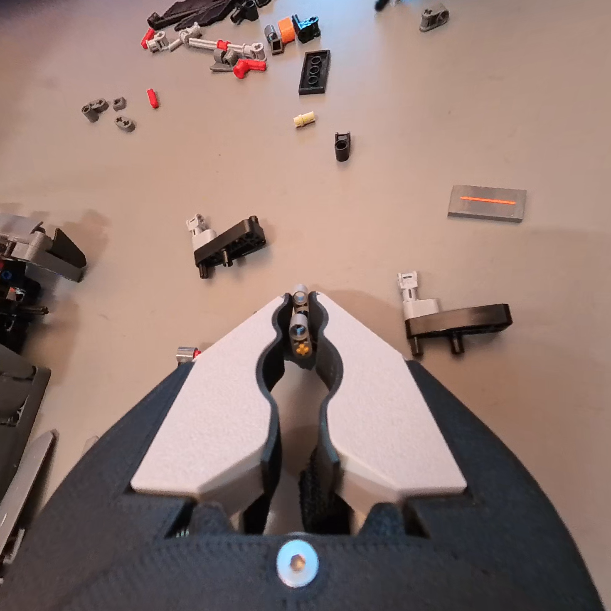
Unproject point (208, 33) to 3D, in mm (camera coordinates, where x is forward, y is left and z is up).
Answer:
(258, 70, 194)

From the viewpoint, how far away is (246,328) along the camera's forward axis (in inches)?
4.25

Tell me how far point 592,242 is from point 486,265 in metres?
0.04

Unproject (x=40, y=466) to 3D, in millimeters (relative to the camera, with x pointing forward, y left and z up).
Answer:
(161, 134, -83)

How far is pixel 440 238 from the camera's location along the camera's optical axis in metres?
0.17

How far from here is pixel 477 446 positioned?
69 mm

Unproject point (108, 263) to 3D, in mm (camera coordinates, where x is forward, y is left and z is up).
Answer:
(200, 117, 23)

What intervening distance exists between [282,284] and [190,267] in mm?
55

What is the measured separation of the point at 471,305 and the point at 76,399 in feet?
0.66

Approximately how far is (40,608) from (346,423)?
5.8 cm

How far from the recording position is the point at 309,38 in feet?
0.76

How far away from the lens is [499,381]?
0.14 metres

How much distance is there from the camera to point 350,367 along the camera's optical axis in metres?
0.09

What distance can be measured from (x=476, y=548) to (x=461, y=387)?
96 mm

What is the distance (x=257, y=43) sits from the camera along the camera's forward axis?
24.4 centimetres

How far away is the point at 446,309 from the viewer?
15.3 cm

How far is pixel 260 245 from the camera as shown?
179mm

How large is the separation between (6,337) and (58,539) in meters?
0.18
